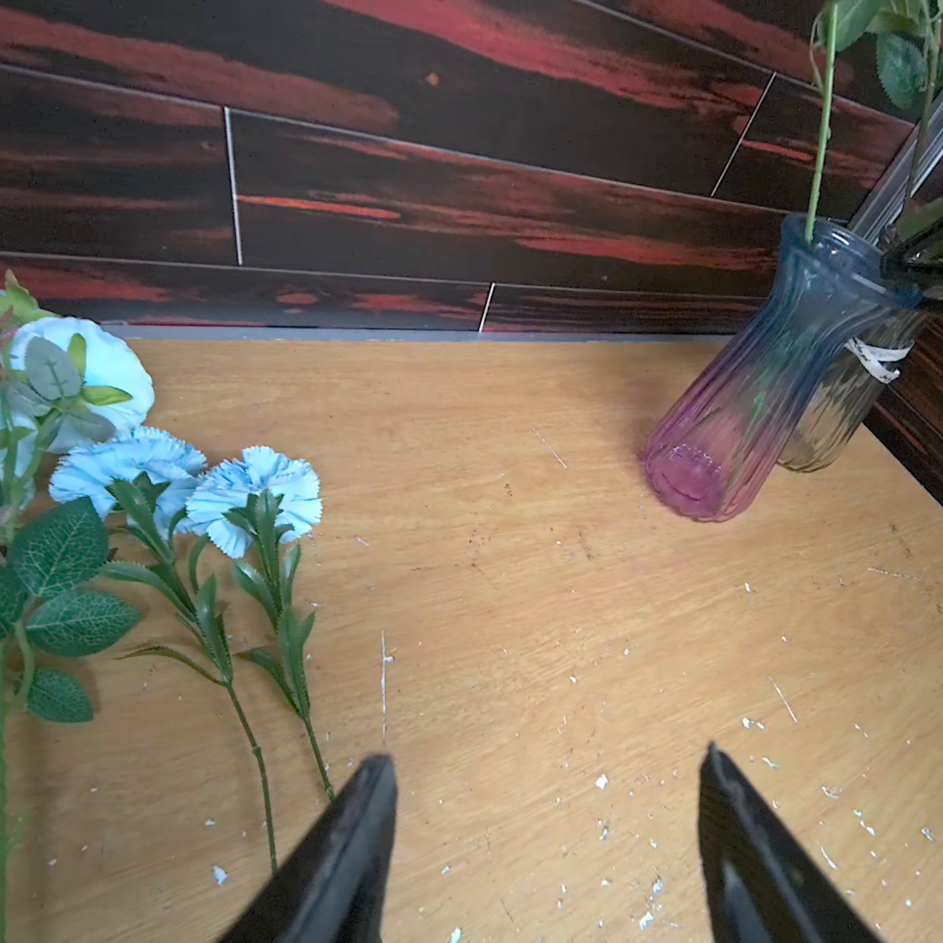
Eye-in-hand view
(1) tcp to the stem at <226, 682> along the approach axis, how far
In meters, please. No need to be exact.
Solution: ~0.14 m.
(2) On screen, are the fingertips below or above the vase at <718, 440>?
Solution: Below.
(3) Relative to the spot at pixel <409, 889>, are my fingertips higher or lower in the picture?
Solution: Higher.
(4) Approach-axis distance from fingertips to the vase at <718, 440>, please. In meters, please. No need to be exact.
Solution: ~0.33 m.
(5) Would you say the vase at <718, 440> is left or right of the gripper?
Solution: Right.
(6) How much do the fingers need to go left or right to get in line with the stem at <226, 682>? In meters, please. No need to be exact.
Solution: Left 0.16 m.
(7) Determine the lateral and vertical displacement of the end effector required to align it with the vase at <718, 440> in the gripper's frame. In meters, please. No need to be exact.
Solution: Right 0.15 m, down 0.08 m.
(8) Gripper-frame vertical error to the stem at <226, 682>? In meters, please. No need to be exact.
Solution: Down 0.12 m.
